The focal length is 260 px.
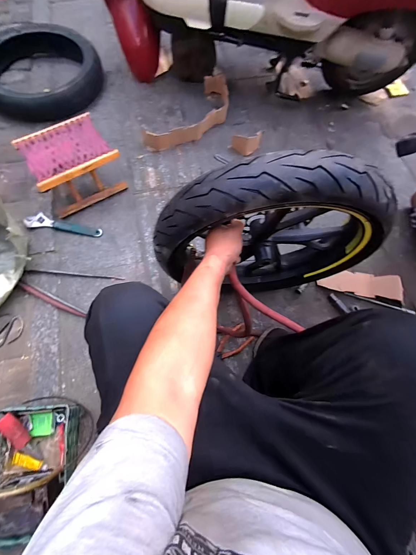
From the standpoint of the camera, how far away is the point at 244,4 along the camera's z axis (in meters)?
0.954

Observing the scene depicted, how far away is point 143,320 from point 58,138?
86.1cm

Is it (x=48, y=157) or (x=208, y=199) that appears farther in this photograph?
(x=48, y=157)

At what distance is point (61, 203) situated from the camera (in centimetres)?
100.8

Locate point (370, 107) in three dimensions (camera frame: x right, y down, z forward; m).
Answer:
(0.838, -0.893, 1.405)

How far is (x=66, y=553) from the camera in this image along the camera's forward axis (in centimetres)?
15.8

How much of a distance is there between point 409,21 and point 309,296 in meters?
1.183

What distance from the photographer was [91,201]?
0.988 metres

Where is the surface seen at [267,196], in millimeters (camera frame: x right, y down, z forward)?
(96, -135, 432)

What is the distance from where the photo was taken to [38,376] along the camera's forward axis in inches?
30.14

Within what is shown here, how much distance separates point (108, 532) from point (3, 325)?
0.879 meters

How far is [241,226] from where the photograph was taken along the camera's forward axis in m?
0.522

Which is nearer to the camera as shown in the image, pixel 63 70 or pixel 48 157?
pixel 48 157

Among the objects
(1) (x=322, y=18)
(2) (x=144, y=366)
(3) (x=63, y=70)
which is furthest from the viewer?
(3) (x=63, y=70)

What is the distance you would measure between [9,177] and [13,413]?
90.0 cm

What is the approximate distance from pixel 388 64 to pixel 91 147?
1.328 metres

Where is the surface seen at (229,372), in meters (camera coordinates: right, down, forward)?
(0.033, 0.158, 0.440)

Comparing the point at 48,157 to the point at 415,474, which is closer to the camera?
the point at 415,474

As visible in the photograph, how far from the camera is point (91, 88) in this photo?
1.177 meters

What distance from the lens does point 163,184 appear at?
1.055m

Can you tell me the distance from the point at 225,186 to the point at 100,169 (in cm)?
86.3

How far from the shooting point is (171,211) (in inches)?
19.82

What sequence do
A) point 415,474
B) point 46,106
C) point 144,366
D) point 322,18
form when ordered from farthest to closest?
point 46,106 > point 322,18 > point 415,474 > point 144,366
